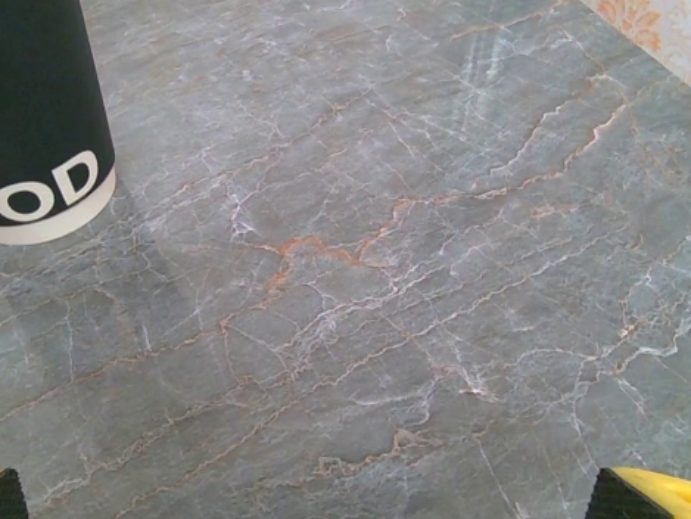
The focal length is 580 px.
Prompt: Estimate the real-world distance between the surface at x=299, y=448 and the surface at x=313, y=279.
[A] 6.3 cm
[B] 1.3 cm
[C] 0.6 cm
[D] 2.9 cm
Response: A

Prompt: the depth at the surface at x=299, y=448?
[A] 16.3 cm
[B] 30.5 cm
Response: A

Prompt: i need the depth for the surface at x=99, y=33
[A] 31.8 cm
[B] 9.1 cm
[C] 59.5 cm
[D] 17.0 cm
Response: A

